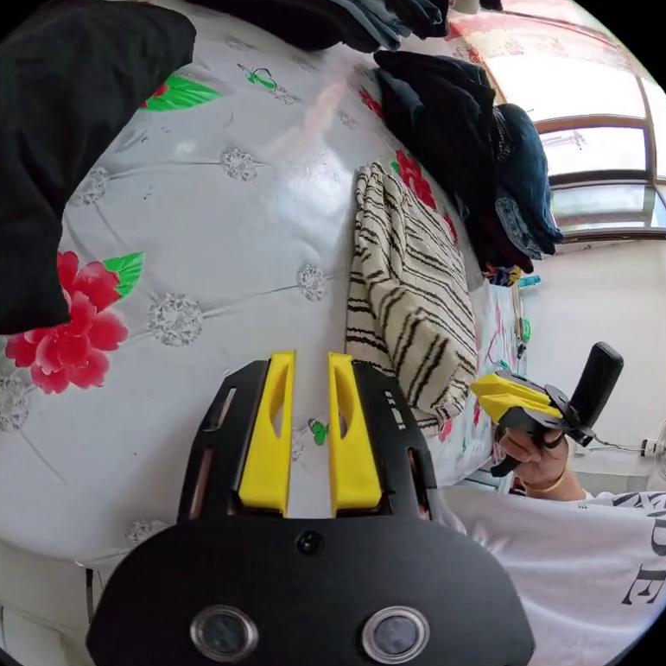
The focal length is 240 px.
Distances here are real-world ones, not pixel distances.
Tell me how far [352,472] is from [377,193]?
12.24 inches

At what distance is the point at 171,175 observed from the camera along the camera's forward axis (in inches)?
5.33

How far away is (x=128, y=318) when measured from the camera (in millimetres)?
117

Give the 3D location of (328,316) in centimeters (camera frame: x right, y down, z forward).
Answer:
(-0.4, -1.6, 23.1)

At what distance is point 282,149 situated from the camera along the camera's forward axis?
209 millimetres

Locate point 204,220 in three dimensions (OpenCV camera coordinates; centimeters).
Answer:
(-9.3, -8.5, 15.5)

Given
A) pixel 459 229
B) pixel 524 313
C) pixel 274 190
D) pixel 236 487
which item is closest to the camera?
pixel 236 487

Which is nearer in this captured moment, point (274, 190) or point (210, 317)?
point (210, 317)

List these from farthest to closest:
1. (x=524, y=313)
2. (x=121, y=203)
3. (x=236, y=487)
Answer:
(x=524, y=313) → (x=121, y=203) → (x=236, y=487)

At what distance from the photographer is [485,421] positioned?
722 mm

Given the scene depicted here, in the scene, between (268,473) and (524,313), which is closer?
(268,473)

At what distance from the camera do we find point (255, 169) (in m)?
0.186

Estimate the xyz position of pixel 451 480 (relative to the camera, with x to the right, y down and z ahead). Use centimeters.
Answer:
(30.5, 36.0, 49.7)

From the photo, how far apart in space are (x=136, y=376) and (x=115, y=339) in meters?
0.027

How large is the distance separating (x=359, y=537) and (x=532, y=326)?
256.1 cm

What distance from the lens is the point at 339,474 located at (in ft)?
0.211

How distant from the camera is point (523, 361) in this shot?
1.780m

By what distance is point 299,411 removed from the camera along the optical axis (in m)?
0.198

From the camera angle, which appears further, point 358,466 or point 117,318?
point 117,318

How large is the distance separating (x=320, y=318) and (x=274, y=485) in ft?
0.573

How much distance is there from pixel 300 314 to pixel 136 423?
0.152 m

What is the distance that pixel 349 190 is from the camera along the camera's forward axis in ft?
0.901

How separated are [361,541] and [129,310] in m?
0.166
